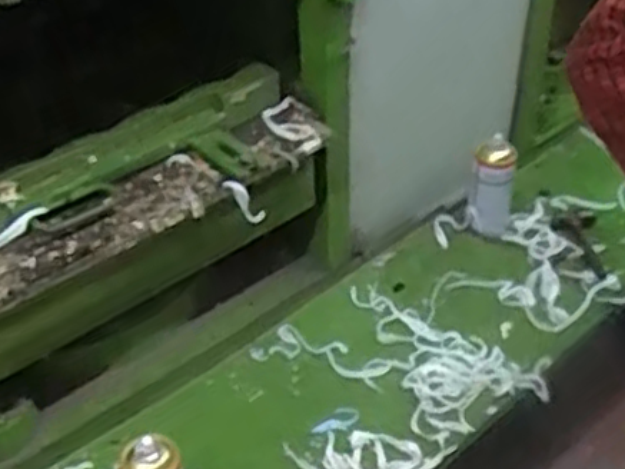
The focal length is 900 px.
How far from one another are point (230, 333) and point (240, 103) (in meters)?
0.330

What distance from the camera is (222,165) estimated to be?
109.8cm

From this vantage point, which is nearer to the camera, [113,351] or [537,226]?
[113,351]

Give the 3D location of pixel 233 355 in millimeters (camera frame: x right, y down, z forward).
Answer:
(-110, 169, 1263)

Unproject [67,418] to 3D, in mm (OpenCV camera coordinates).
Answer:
(-305, 229, 1128)

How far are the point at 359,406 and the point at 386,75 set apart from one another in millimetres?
565

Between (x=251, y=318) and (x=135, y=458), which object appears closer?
(x=135, y=458)

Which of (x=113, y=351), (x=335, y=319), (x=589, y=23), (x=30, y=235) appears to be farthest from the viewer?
(x=335, y=319)

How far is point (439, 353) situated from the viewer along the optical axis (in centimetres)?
125.1

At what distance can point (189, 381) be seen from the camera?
122.5cm

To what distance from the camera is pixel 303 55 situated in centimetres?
124.1

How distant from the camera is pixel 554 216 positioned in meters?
1.541

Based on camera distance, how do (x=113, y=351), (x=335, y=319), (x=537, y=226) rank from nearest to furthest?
(x=113, y=351) → (x=335, y=319) → (x=537, y=226)

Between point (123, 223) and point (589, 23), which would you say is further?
point (123, 223)

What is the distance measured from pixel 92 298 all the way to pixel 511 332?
0.612m

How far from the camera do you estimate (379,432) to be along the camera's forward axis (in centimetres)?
116.5

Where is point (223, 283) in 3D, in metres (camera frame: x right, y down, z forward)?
(-0.129, 0.072, 1.315)

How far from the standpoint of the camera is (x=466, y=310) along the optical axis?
52.77 inches

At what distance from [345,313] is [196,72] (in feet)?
1.337

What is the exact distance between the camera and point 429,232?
147.5cm

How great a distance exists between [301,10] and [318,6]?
0.026 meters

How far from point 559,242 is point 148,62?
72.6cm

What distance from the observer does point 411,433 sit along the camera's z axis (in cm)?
116.4
